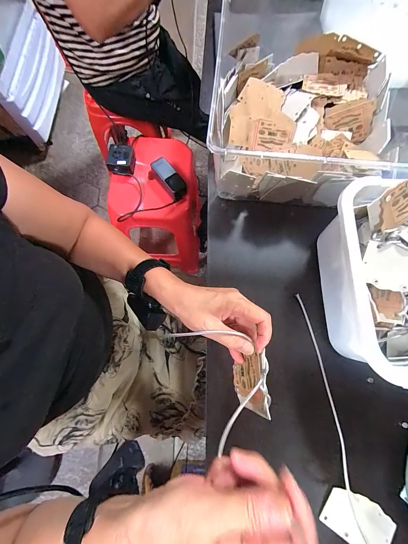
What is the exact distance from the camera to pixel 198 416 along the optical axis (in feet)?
1.505

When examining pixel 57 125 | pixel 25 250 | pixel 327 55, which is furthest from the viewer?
pixel 57 125

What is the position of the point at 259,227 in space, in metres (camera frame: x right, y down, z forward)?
(0.101, -0.080, 0.427)

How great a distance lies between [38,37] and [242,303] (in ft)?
5.841

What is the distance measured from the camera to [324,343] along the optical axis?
1.189 ft

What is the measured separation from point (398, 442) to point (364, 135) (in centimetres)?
49.4

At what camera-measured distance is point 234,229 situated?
0.424 meters

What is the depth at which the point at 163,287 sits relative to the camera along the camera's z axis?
30.2 cm

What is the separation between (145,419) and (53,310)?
1.037 feet

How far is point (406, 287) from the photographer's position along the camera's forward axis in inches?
11.53

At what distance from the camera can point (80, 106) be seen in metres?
1.429

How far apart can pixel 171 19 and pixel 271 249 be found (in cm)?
101.3

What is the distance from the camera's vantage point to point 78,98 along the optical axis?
4.752ft

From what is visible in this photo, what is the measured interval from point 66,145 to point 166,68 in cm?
86.0

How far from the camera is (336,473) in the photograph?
0.318m

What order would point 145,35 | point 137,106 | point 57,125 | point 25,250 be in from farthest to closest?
1. point 57,125
2. point 137,106
3. point 145,35
4. point 25,250

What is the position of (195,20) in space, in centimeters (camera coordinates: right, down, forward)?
(-6.2, -175.4, 164.1)

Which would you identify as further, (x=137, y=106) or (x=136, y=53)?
(x=137, y=106)

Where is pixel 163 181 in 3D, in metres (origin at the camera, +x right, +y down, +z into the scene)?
(-0.125, -0.281, 0.728)

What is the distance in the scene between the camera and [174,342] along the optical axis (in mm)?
496

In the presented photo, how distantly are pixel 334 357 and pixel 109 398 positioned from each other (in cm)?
38.9

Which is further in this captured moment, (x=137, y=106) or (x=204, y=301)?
(x=137, y=106)

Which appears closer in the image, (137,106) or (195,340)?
(195,340)
